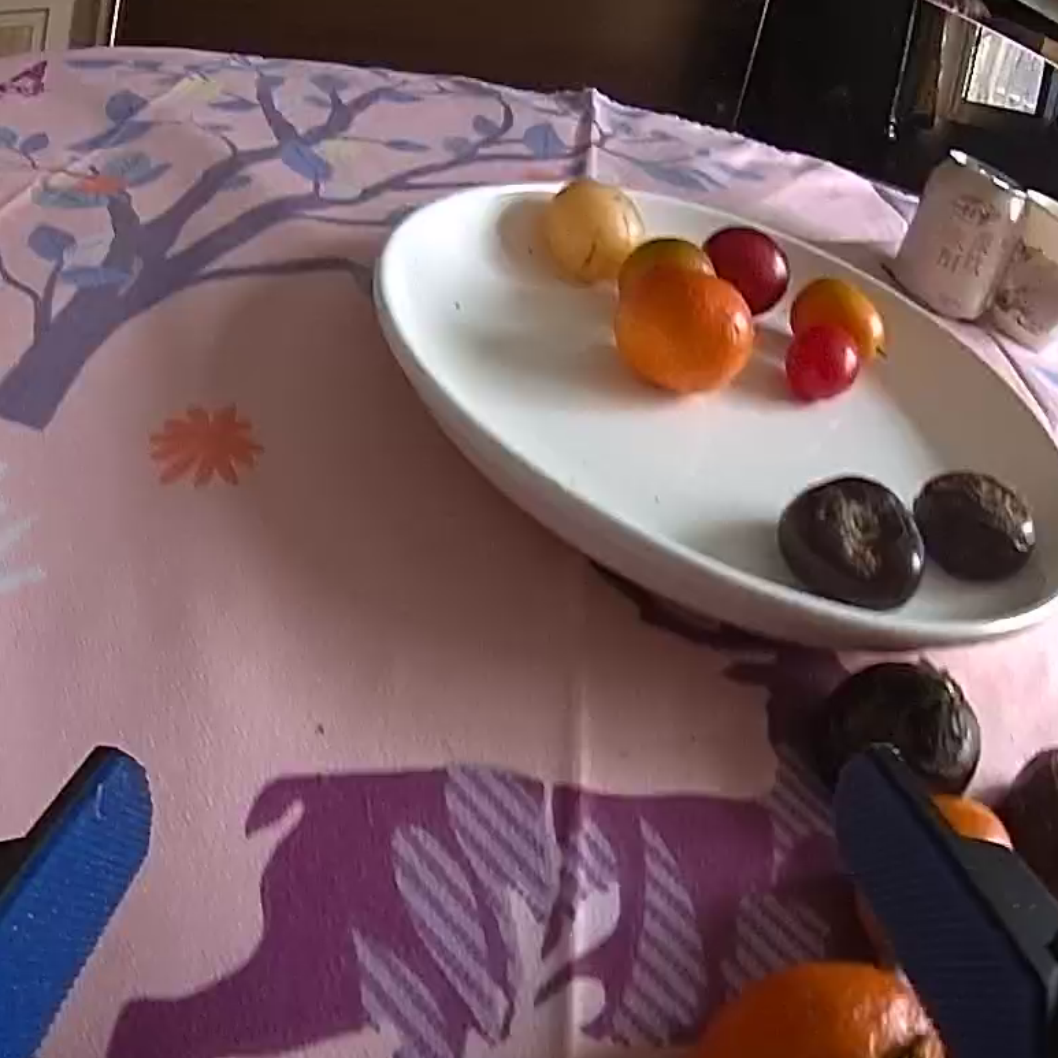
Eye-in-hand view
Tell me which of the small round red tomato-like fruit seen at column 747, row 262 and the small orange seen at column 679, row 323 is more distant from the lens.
The small round red tomato-like fruit.
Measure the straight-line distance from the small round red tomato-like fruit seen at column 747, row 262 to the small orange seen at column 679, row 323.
Approx. 91 millimeters.
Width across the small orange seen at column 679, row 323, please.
Approx. 45 millimeters.
